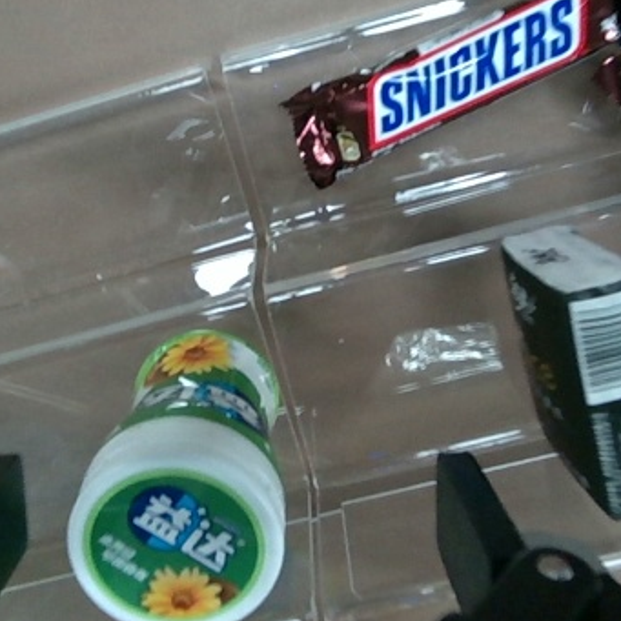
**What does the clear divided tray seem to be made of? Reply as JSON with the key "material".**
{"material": "clear plastic"}

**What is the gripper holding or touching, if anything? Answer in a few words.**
Nothing that can be seen

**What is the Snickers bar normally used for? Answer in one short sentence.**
It is eaten as a sweet snack.

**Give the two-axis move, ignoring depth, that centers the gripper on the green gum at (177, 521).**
Left 1.6 cm, down 2.4 cm.

